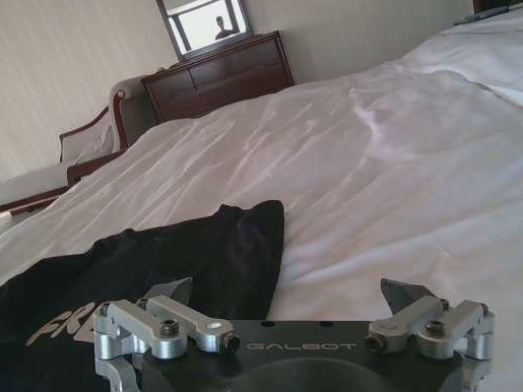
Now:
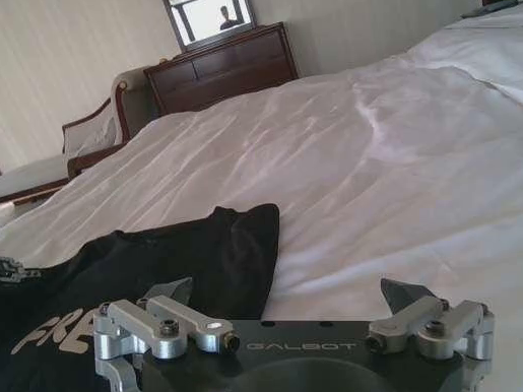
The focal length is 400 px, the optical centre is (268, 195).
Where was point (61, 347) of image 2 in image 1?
[75, 338]
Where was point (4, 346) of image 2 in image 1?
[19, 338]
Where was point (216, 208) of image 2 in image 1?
[222, 206]
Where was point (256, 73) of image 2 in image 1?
[253, 81]
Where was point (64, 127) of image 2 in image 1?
[61, 136]
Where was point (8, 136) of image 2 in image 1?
[5, 146]
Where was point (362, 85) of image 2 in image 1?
[359, 90]
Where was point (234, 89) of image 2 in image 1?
[231, 97]
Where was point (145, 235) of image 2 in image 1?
[153, 232]
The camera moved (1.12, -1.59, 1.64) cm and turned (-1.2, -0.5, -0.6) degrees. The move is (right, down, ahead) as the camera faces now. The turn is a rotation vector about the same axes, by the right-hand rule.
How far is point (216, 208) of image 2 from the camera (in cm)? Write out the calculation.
Match in image 1: (222, 206)
Lens distortion: small
Without the rotation = (222, 206) rotated by (1.2, 0.5, 0.6) degrees = (225, 197)
Shift in y = 197 − 208 = -11 px
Pixels from centre = 197 − 195 = 2 px
Depth = (focal length × move down − pixels from centre × move ahead) / shift = (400 × (-1.59) − 2 × 1.64) / (-11) = (-636 − 3.28) / (-11) = -639.28 / (-11) = 58.1 cm
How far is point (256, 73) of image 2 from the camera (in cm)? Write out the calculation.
Match in image 1: (253, 81)
Lens distortion: small
Without the rotation = (253, 81) rotated by (1.2, 0.5, 0.6) degrees = (258, 72)
Shift in x = 258 − 256 = 2 px, too small to triangulate
Depth ≈ 310.1 cm
